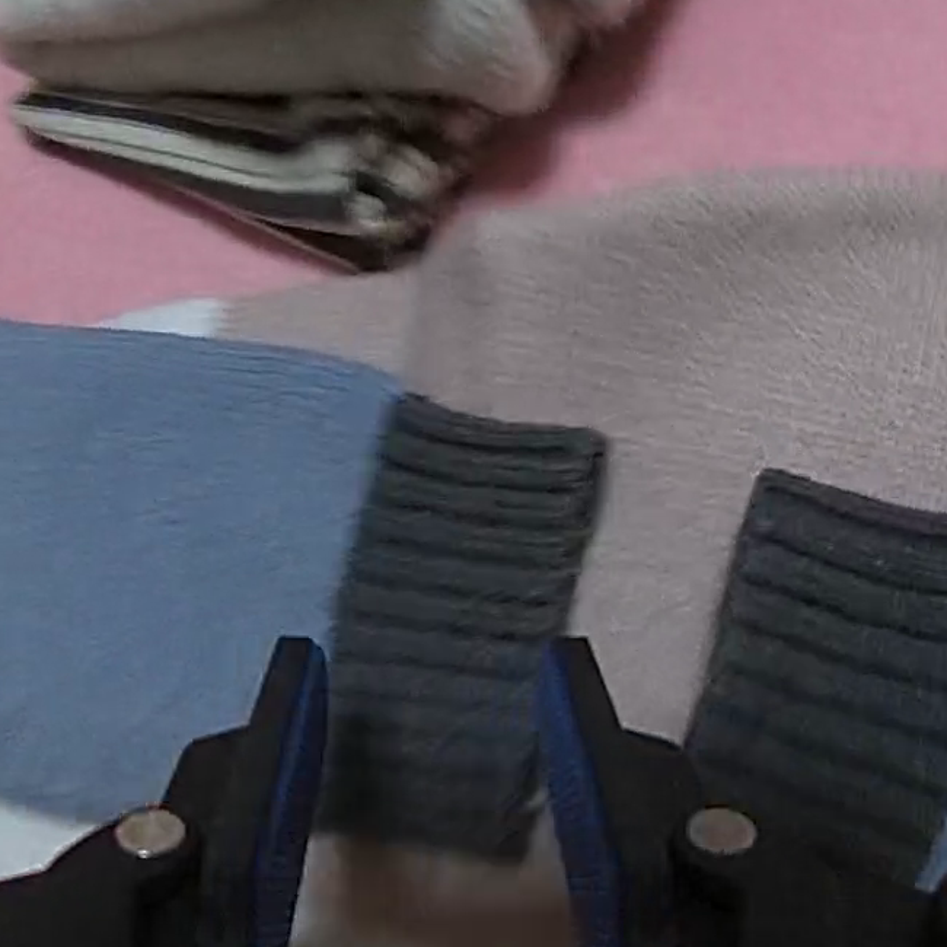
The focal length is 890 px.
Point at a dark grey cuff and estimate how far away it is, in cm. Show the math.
Pixel: (469, 593)
Edge pixels: (408, 846), (494, 420)
Size in pixels = sqrt((494 - 408)^2 + (846 - 420)^2) = 435 px
Real size ≈ 7.1 cm
Depth = focal length * real size / size in pixels = 890 * 7.1 / 435 = 14.5 cm
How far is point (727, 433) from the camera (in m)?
0.132
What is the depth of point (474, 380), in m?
0.156
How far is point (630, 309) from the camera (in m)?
0.143
